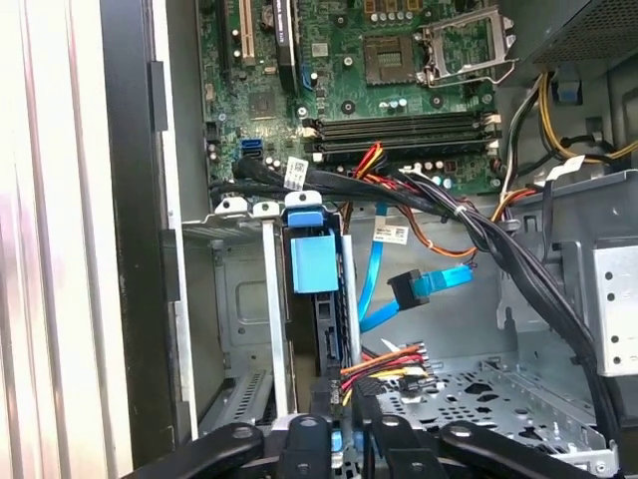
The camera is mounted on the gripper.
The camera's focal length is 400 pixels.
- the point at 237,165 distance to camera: 0.288 meters
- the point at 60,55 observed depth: 0.347 meters
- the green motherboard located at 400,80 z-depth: 0.332 meters
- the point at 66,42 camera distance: 0.347 meters
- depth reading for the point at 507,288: 0.288 meters
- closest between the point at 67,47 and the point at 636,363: The point at 636,363
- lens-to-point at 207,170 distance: 0.327 meters
